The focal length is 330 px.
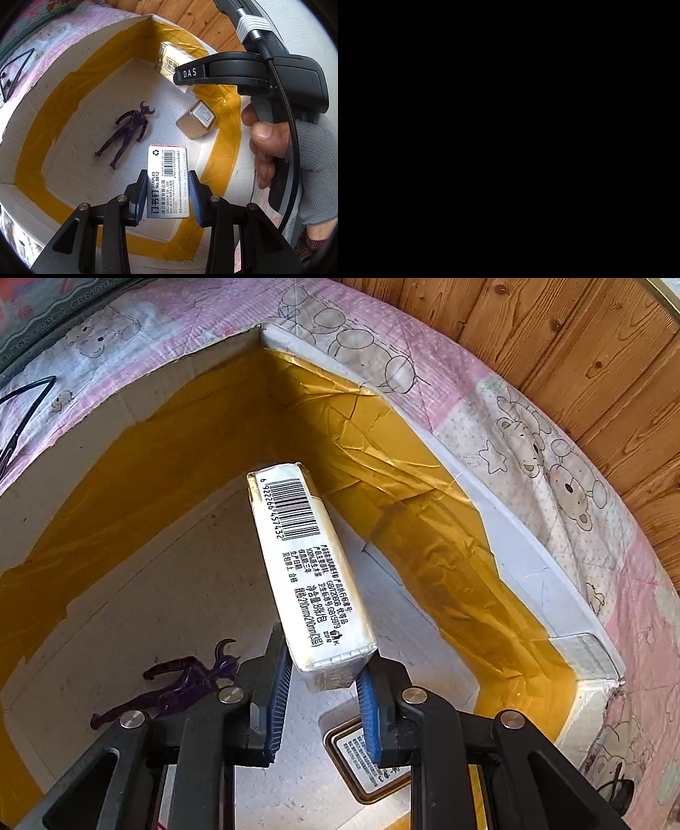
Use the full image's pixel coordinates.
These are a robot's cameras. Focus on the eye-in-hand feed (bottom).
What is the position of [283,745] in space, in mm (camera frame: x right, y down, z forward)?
(-33, 116, 172)

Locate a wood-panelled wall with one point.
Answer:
(588, 294)

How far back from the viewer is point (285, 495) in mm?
110

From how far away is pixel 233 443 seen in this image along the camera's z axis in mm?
176

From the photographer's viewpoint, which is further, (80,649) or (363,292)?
(363,292)

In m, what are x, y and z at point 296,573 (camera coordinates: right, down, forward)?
(-0.013, 0.006, 0.096)

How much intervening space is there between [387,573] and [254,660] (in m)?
0.13

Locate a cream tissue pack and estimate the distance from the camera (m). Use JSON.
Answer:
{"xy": [306, 566], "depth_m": 0.098}

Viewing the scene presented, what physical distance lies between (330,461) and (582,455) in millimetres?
313

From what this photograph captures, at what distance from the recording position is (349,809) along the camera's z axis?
0.16m

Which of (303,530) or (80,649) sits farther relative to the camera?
(80,649)

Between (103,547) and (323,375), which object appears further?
(103,547)

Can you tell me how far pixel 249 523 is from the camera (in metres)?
0.21

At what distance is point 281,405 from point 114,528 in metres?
0.11

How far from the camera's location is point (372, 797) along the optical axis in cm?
12.6

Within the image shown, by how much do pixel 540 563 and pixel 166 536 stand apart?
20.5 cm

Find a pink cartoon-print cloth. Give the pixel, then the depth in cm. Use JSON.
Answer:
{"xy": [535, 443], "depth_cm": 27.8}

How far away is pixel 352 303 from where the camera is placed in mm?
297

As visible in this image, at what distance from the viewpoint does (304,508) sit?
10.9 centimetres

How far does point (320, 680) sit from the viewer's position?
0.09 m
